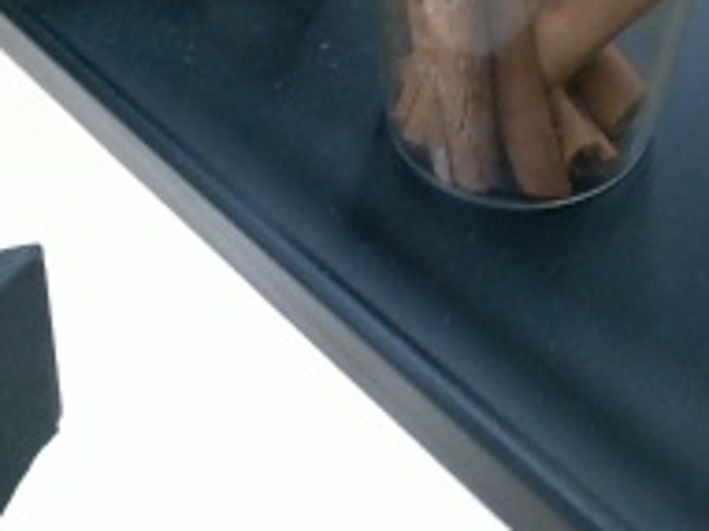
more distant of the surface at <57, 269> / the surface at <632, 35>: surface at <57, 269>
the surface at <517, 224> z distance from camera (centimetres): 18.1
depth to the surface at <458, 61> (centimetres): 15.5
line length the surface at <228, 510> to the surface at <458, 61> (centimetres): 10.0
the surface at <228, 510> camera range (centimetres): 16.4
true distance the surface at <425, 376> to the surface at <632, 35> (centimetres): 7.7
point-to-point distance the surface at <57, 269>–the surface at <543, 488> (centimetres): 12.7
